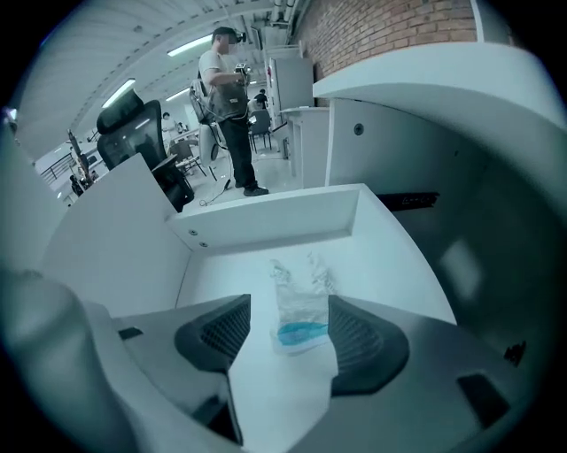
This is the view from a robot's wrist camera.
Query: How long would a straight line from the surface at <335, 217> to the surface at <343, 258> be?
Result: 2.4 inches
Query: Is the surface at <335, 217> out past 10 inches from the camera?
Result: No
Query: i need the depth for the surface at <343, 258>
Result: 7.0 inches
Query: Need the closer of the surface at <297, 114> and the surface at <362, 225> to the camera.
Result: The surface at <362, 225>
